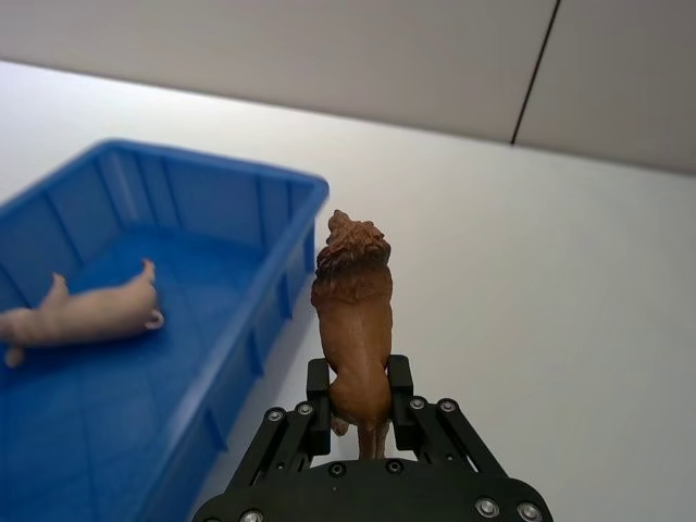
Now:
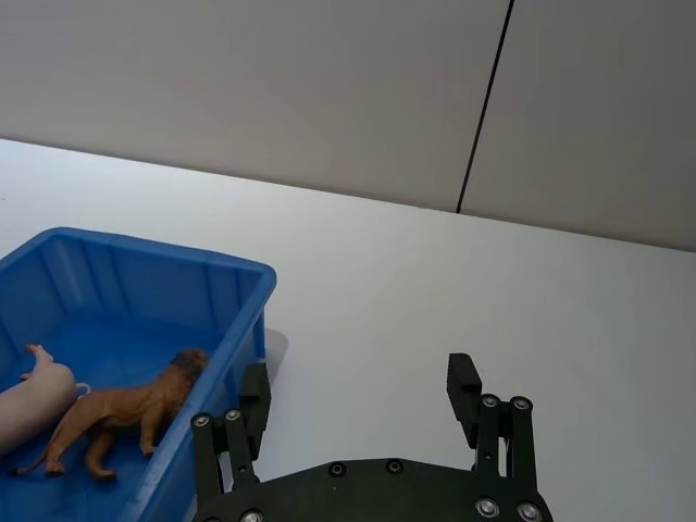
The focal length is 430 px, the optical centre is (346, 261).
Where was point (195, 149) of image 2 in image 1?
[239, 78]
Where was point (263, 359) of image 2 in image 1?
[313, 274]
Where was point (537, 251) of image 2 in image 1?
[599, 182]
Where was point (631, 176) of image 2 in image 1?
out of view
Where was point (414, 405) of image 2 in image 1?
[467, 323]
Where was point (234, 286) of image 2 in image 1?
[285, 198]
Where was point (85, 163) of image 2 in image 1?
[132, 94]
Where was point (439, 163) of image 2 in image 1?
[496, 89]
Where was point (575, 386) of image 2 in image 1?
[639, 313]
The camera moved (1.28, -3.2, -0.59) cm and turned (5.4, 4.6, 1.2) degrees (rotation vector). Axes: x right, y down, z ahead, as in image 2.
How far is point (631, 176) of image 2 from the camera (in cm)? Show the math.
In image 1: out of view, so can't triangulate
Depth ≈ 45.6 cm
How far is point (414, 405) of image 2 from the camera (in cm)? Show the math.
In image 1: (467, 323)
Lens distortion: small
With the camera's turn undone = (467, 323) rotated by (-5.4, -4.6, -1.2) degrees = (434, 361)
Shift in y = 361 - 405 = -44 px
Pixels from centre = 361 - 261 = 100 px
Depth = (focal length × move down - pixels from centre × move ahead) / shift = (430 × (-3.2) - 100 × (-0.59)) / (-44) = (-1376 - (-59)) / (-44) = -1317 / (-44) = 29.9 cm
